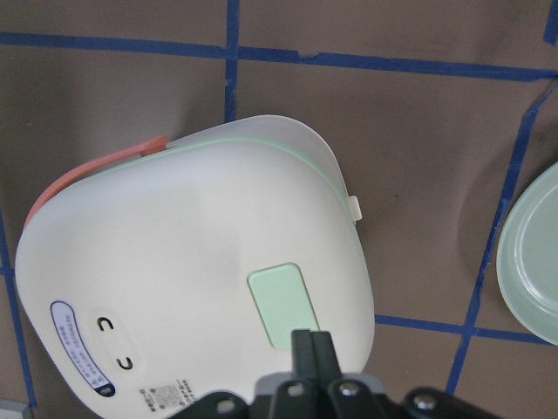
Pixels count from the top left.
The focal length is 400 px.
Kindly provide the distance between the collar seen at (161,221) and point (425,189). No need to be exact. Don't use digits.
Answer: No collar in this image
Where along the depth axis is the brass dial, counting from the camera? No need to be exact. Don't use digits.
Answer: Not in this picture
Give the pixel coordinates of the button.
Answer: (282,306)
